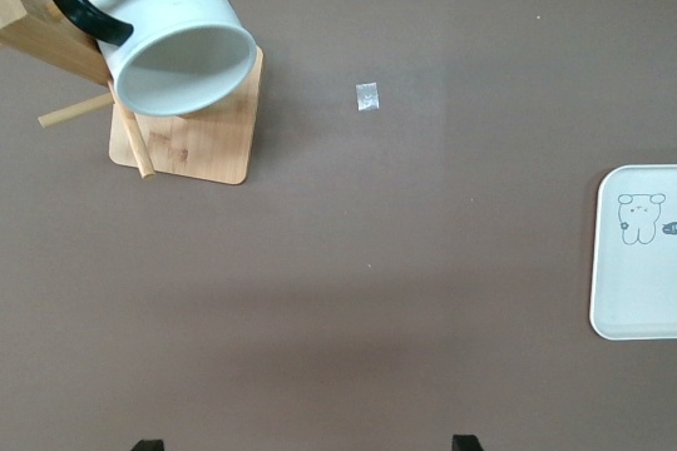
### A guess about which side of the wooden block at pixel 5,8 the mug at pixel 164,34 is on turned out incorrect. Which side was guessed, right or left?
left

### A puck slides from the wooden block at pixel 5,8 horizontally toward the right border of the image. Will it go over the image's central vertical line?
yes

